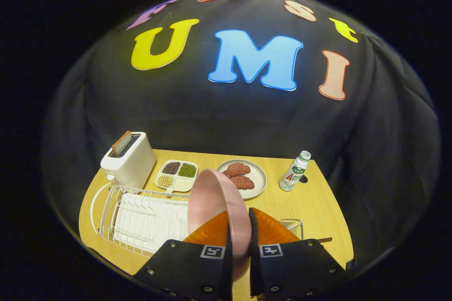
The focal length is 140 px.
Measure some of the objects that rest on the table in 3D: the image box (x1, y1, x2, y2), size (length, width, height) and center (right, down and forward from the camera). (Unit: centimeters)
- white divided plate: [217, 159, 267, 200], [18.6, 13.8, 2.5], [7.5, 11.4, 51.0] cm

